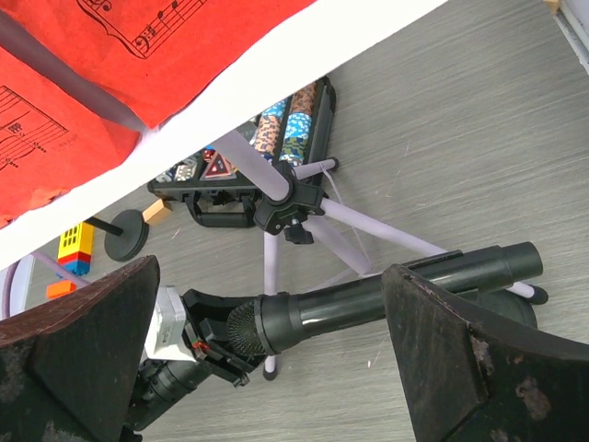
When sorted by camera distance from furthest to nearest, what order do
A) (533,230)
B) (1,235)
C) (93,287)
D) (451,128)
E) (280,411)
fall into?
(451,128), (280,411), (533,230), (1,235), (93,287)

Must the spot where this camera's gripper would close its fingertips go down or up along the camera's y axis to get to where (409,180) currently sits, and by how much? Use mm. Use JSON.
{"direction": "up", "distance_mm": 75}

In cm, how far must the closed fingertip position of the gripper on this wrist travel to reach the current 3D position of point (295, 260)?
46.3

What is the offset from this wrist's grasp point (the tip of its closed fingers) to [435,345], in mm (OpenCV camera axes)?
(46, 14, -48)

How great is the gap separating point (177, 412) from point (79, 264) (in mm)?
386

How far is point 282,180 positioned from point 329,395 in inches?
12.97

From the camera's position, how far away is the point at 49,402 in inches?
3.02

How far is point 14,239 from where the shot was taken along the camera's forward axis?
192 millimetres

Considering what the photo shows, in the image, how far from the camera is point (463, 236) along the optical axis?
1.706 feet

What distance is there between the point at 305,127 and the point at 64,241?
579mm

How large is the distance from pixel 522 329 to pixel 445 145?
1.747 ft

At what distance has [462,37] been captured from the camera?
0.628 meters

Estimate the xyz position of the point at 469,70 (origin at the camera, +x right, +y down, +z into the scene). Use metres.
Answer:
(0.260, -0.224, 0.602)

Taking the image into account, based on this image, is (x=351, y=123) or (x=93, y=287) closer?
(x=93, y=287)

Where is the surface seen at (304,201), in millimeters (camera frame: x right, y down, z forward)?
(8, -16, 327)

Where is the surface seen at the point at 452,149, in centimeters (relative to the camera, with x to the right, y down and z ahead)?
(22.1, -10.0, 56.9)

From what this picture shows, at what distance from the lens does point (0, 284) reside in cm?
90.1

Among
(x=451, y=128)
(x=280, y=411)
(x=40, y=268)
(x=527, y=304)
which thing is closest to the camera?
(x=527, y=304)

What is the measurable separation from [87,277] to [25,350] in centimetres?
83.0

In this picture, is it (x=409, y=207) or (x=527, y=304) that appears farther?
(x=409, y=207)

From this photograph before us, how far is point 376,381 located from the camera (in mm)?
499

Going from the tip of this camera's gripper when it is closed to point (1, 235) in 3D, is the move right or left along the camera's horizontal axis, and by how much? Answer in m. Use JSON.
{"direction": "left", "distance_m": 0.138}

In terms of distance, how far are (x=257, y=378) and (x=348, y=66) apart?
0.538 m

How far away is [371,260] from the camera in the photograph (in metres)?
0.558

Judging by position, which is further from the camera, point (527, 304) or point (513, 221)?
point (513, 221)

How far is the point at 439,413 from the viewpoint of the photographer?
0.099 metres

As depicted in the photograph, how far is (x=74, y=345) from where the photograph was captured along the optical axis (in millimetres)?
86
